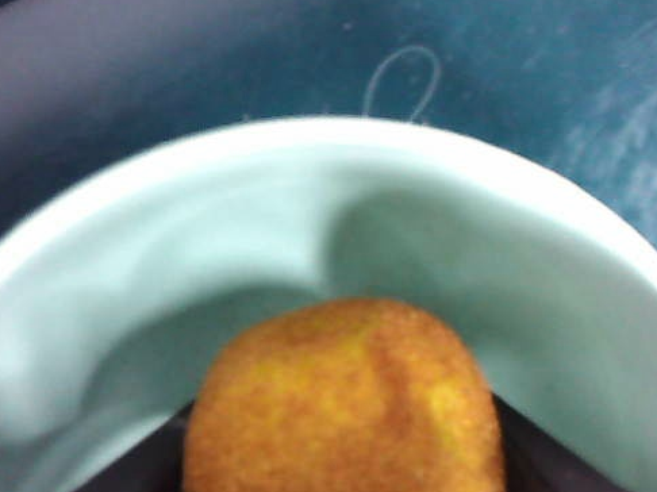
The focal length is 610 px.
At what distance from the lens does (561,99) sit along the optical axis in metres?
0.14

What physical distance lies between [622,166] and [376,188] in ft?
0.24

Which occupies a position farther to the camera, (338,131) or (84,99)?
(84,99)

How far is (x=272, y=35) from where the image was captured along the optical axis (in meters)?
0.13

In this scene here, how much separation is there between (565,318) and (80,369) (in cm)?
8.7

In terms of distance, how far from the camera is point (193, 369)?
135 millimetres

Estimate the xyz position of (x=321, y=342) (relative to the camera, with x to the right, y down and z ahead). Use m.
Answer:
(-0.001, 0.015, 0.094)

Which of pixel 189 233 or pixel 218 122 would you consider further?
pixel 218 122

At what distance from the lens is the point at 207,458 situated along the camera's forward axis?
0.291ft

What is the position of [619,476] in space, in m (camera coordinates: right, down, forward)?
(0.051, 0.041, 0.106)

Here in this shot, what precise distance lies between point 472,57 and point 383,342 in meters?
0.08

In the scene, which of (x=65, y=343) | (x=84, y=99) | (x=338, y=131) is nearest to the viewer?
(x=338, y=131)

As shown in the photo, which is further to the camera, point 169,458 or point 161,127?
point 161,127

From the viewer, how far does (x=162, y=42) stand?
13.3 cm

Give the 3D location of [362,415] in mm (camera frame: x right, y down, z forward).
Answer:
(5, 25, 88)

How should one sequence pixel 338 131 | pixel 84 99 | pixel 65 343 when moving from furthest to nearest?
pixel 84 99 → pixel 65 343 → pixel 338 131

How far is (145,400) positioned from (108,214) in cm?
6.5

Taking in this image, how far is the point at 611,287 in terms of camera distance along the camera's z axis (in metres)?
0.09

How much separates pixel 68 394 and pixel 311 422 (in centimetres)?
5.0

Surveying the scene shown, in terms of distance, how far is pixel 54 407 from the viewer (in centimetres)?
10.8

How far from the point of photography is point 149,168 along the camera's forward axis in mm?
76

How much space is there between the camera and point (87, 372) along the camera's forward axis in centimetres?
11.4
